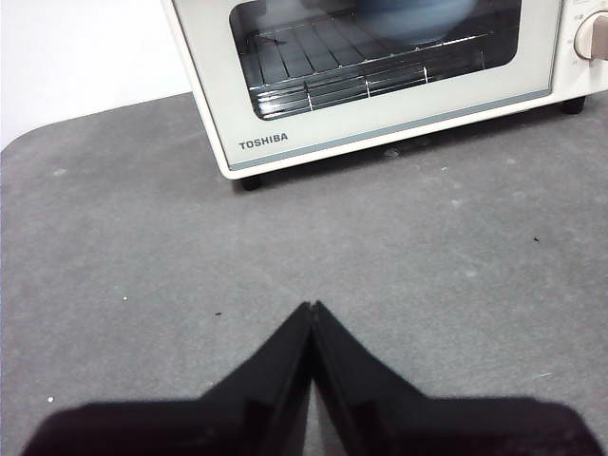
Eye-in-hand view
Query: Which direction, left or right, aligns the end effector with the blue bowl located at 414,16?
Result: right
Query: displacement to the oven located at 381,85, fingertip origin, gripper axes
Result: 2.3 in to the right, 2.3 in up and 10.1 in forward
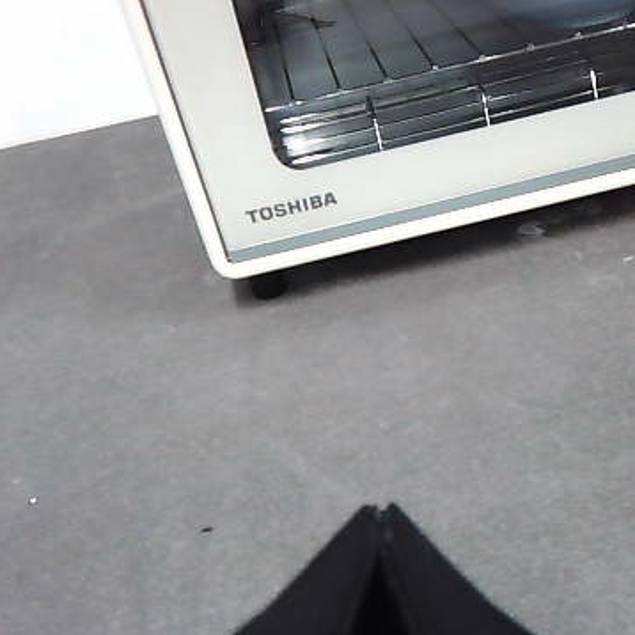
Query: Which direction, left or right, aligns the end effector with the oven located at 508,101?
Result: right
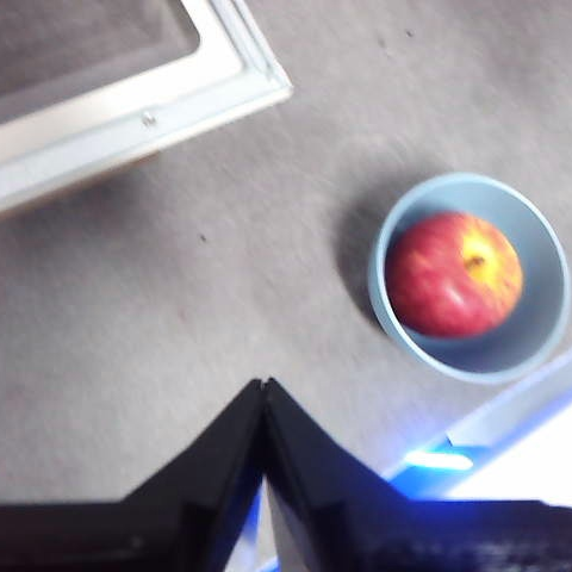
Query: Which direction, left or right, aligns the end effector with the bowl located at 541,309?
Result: right
